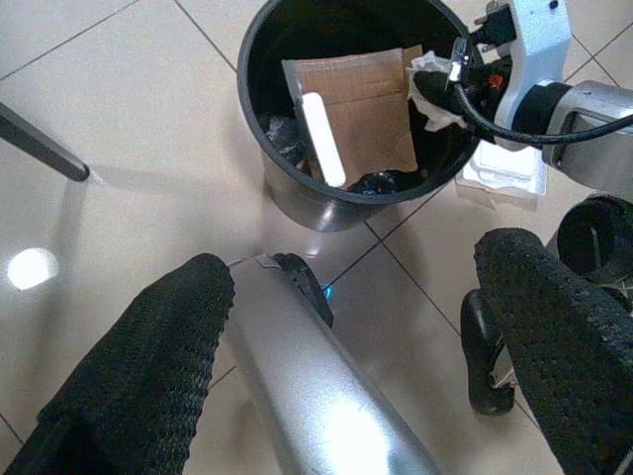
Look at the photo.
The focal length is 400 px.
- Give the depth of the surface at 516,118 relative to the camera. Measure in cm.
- 30.1 centimeters.
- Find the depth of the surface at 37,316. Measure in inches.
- 22.2 inches.
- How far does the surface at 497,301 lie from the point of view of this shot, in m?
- 0.094 meters.
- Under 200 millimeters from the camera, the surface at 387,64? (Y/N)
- N.
